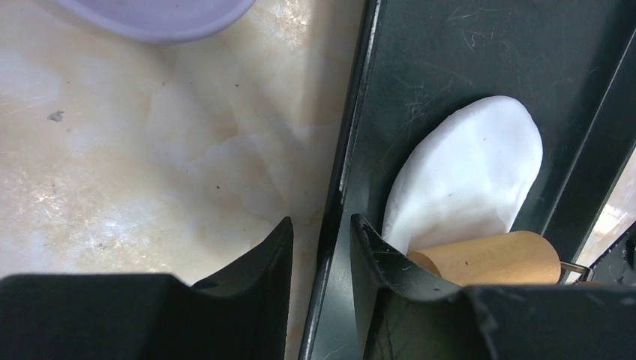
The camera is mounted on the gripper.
The surface at x=564, y=136 lies at a distance from the surface at x=42, y=18 of about 28.7 centimetres.
Checking the surface at x=564, y=136 against the surface at x=42, y=18, the farther from the camera turns out to be the surface at x=564, y=136.
Comparing the surface at x=405, y=198 with the surface at x=206, y=73, the object at greater depth is the surface at x=405, y=198.
From the camera's viewpoint, the closer of the surface at x=493, y=127 and the surface at x=147, y=242 is the surface at x=147, y=242.
The depth of the surface at x=395, y=132 is 16.0 centimetres.
